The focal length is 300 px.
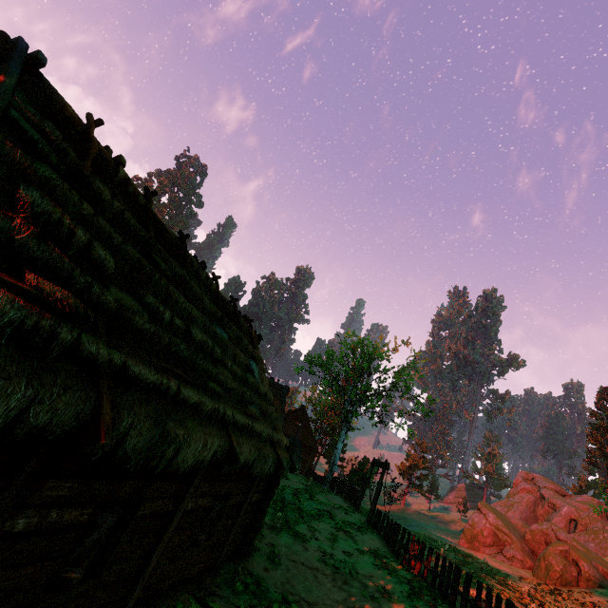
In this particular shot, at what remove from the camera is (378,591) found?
432 inches

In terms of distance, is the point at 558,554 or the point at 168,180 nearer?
the point at 558,554

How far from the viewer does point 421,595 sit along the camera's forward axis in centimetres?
1081

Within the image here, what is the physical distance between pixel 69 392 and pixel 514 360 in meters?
94.7

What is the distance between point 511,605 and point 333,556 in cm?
677

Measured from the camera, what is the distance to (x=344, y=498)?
2539cm

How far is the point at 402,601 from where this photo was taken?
1046 centimetres

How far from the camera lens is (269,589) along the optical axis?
962cm

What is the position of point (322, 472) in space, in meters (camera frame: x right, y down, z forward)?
(4.46, 40.60, 73.19)

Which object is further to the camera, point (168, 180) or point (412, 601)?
point (168, 180)

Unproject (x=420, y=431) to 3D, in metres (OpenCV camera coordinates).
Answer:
(30.31, 33.28, 79.19)

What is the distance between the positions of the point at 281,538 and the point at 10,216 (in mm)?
15569

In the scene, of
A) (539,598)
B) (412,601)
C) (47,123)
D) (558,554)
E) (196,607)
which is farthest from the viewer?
(558,554)

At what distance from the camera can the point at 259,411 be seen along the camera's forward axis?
11.1m

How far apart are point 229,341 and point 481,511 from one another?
4035cm

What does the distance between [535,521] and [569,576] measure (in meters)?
16.7

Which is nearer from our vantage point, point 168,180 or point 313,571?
point 313,571

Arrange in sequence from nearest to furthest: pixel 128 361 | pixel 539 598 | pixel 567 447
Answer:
pixel 128 361
pixel 539 598
pixel 567 447

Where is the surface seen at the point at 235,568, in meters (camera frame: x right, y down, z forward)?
(-2.26, 8.67, 9.96)

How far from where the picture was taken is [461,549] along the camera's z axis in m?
30.1

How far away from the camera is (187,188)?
252 feet

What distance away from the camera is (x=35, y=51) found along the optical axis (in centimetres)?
546

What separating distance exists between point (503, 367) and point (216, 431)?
9182 cm
